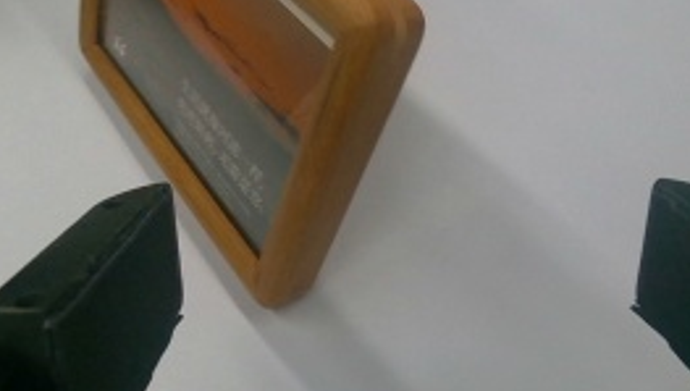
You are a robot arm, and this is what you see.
real distance the surface at column 397, row 108 to the surface at column 400, row 381 (centimeters): 12.4
depth reading for the surface at column 192, row 261 (centimeters): 23.3
the surface at column 80, row 66 vs the surface at column 400, row 381 nearer camera: surface at column 400, row 381
range the surface at column 609, row 355 to the surface at column 489, row 289 (centimeters): 4.8
the surface at column 609, row 355 depth (centimeters): 20.9
distance camera to the surface at column 397, row 108 (centimeters): 26.8
the surface at column 300, row 200 vs the surface at column 489, row 289 nearer: surface at column 300, row 200
